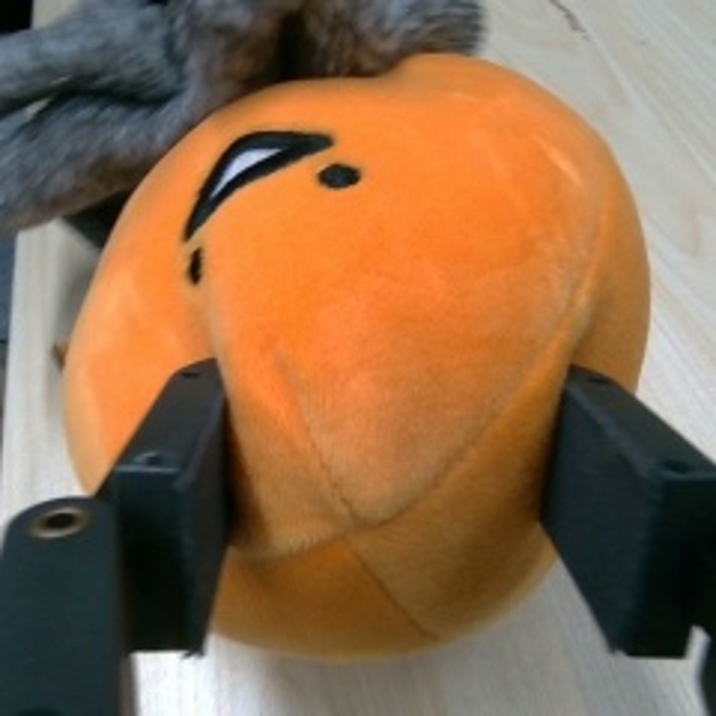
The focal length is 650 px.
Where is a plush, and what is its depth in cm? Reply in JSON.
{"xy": [377, 243], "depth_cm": 8.7}
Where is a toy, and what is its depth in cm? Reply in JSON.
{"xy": [135, 67], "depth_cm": 14.1}
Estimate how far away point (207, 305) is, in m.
0.092
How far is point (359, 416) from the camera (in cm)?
8.1
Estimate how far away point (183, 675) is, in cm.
15.4
